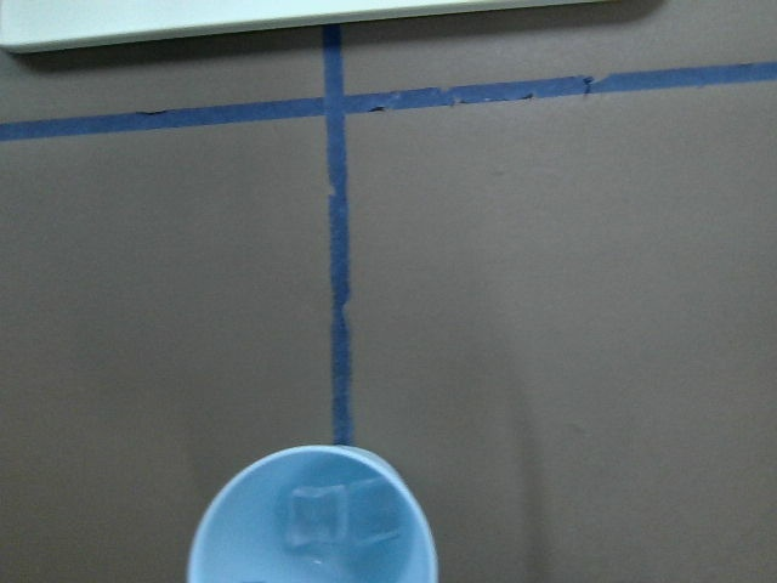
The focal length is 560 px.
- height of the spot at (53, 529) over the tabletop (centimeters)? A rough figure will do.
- Around 0 cm.
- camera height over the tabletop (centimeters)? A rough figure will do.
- Around 27 cm.
